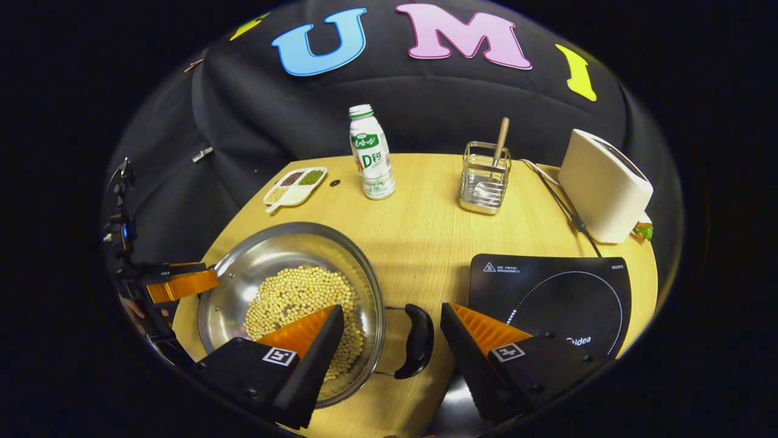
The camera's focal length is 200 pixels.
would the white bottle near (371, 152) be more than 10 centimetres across No
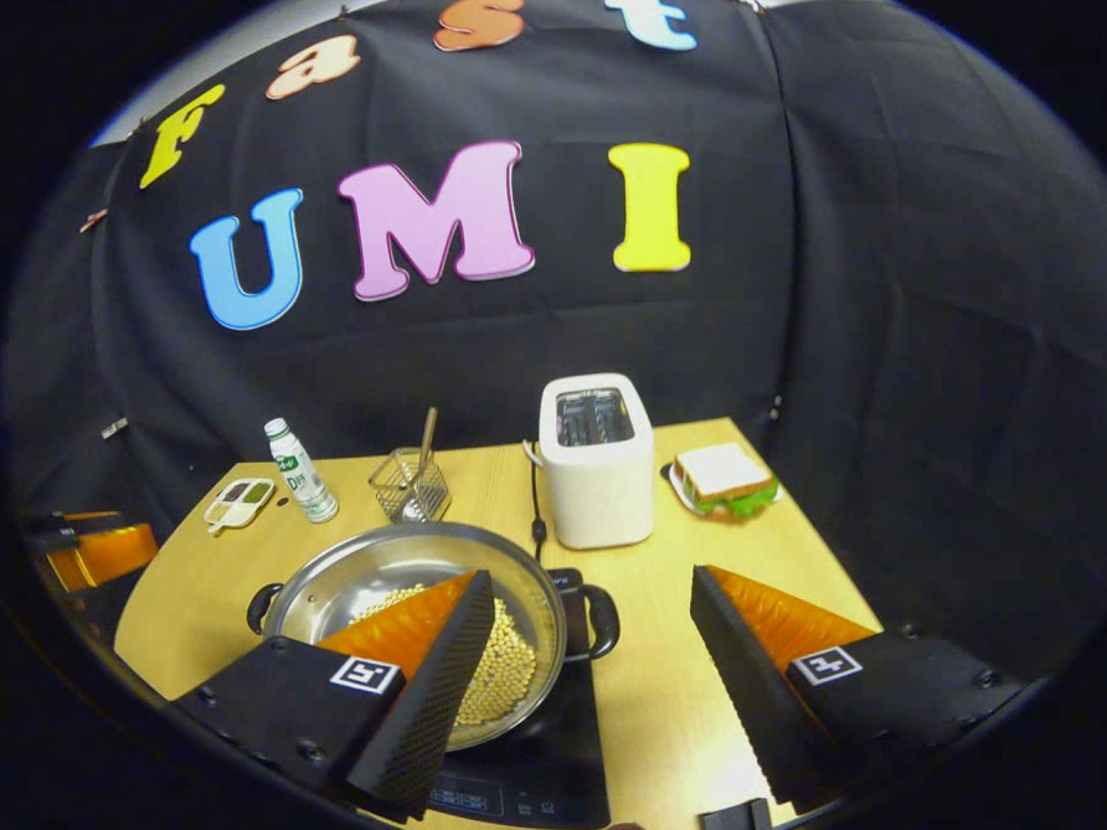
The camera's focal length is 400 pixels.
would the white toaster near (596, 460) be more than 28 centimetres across No
